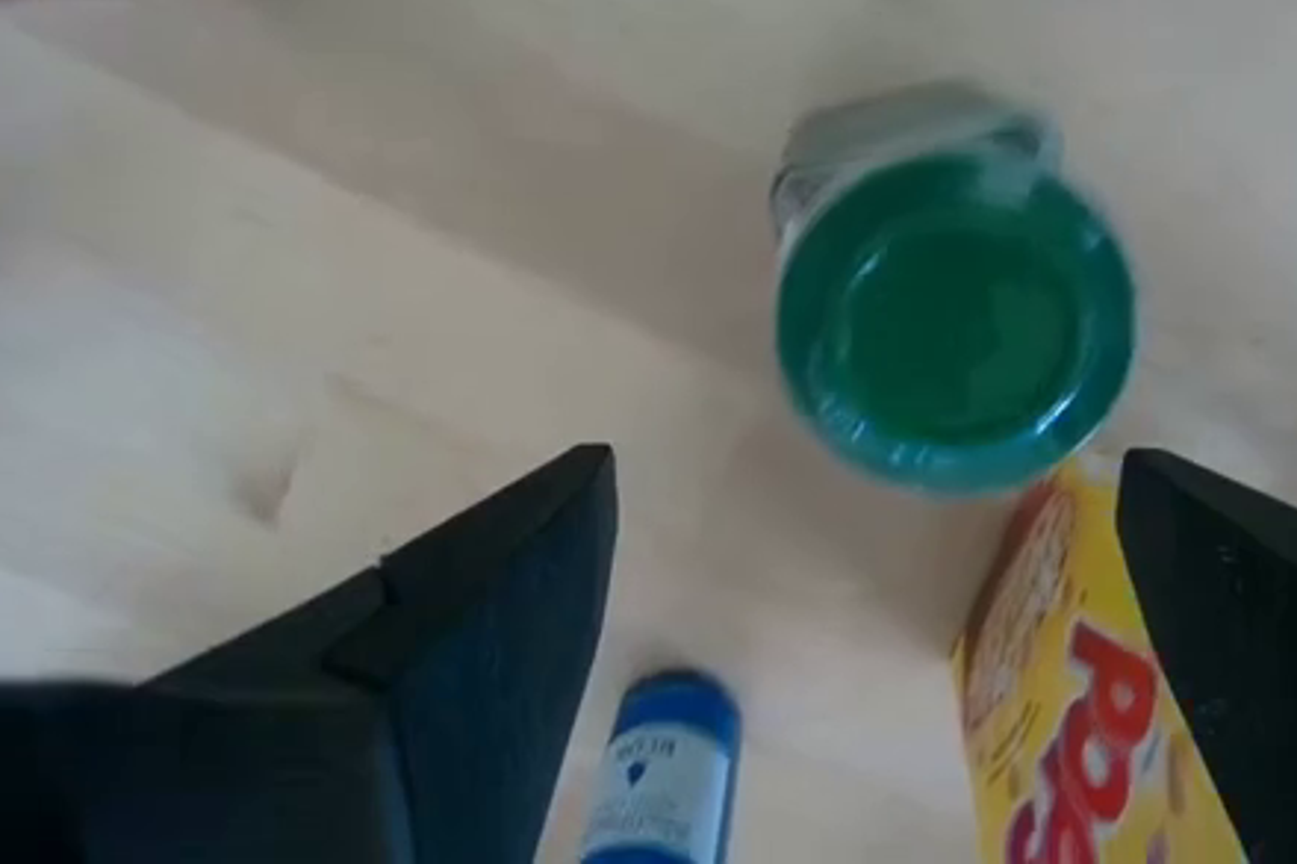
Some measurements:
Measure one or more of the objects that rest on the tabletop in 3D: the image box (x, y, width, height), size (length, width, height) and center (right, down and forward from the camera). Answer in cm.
- jar with green lid: [772, 83, 363, 412], [4.7, 4.5, 10.9], [4.5, -3.6, 15.9] cm

